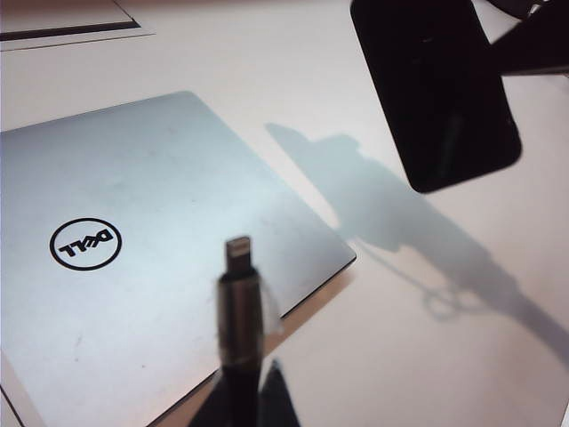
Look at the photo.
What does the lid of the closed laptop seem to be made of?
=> It seems to be made of smooth metal.
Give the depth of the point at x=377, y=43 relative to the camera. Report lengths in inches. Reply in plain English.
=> Around 11.8 in.
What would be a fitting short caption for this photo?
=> Closed laptop on a pale surface
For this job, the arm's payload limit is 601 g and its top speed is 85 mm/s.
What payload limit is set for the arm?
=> 601 g
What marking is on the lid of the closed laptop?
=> A circled DELL logo
